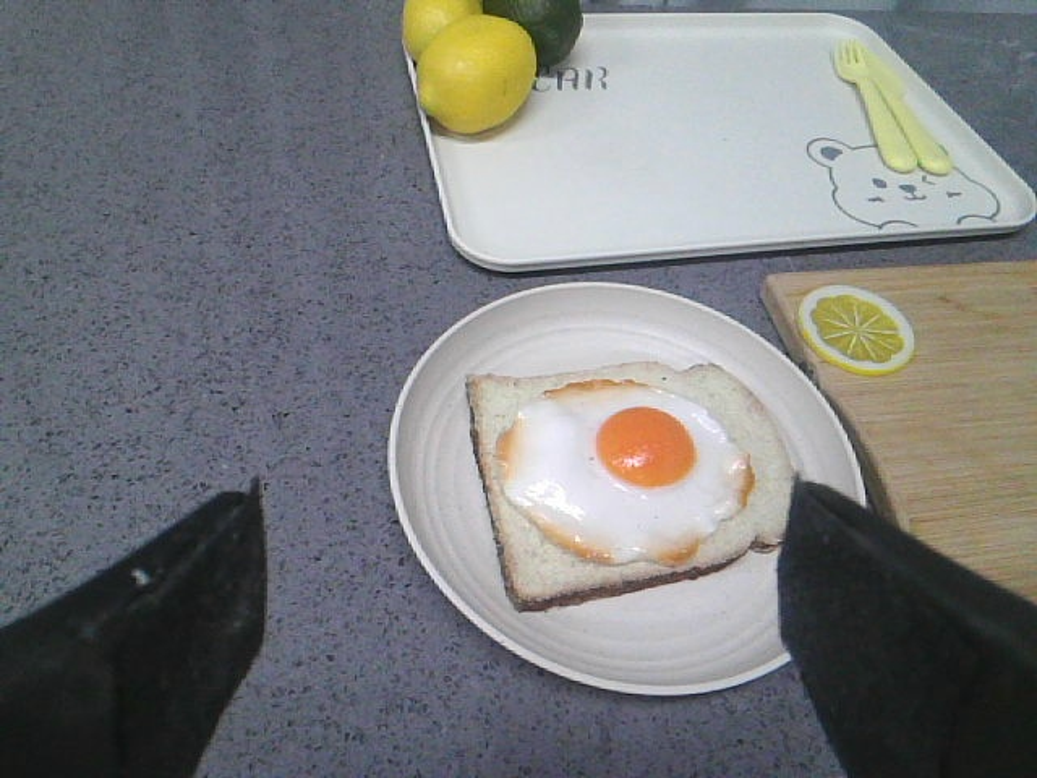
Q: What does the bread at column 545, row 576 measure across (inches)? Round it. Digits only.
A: 5
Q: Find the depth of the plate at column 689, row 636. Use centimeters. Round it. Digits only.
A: 31
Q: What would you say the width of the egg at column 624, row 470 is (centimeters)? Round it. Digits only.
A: 9
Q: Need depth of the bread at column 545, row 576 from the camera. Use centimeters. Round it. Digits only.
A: 30
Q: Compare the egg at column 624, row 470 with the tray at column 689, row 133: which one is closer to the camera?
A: egg
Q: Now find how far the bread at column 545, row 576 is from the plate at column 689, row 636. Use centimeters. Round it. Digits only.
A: 6
